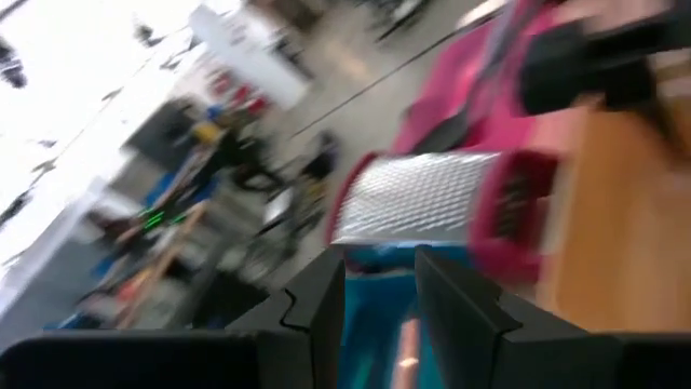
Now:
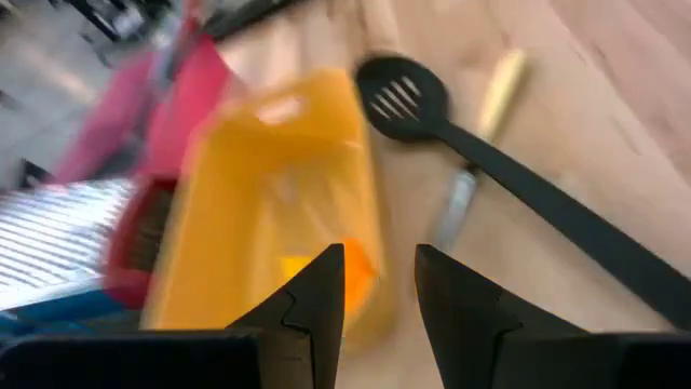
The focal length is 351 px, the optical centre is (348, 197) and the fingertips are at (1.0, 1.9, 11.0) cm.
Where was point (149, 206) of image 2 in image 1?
[510, 182]
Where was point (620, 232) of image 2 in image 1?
out of view
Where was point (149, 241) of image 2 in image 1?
[511, 211]
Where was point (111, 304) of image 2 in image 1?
[474, 265]
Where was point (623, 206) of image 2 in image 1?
out of view
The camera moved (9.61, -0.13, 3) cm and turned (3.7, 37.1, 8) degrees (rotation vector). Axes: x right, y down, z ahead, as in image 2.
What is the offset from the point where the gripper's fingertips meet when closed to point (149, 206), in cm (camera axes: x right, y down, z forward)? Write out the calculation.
Same point in image 1: (510, 182)
Lens distortion: small
Without the rotation = (510, 182) rotated by (-3.7, -37.1, -8) degrees = (270, 201)
Shift in x = 270 - 149 = 121 px
Pixels from centre = 270 - 348 = -78 px
Depth = (focal length * move right - pixels from centre * move ahead) / shift = (351 * 9.61 - (-78) * 3) / 121 = (3373.11 - (-234)) / 121 = 3607.11 / 121 = 29.8 cm
Right of the camera: about -17.1 cm
Down from the camera: about 0.8 cm
Offset = (right, down, depth) - fingertips = (-17.1, 0.8, 29.8) - (1.0, 1.9, 11.0) = (-18.1, -1.1, 18.8) cm
Between the fingers? no
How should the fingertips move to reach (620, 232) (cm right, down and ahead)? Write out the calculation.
Same point in image 1: out of view, so can't triangulate
Estimated depth: about 18.9 cm
Right of the camera: about 14.8 cm
Down from the camera: about 1.9 cm
Offset = (right, down, depth) - fingertips = (14.8, 1.9, 18.9) - (1.0, 1.9, 11.0) = (13.8, 0.0, 7.9) cm
Between the fingers? no
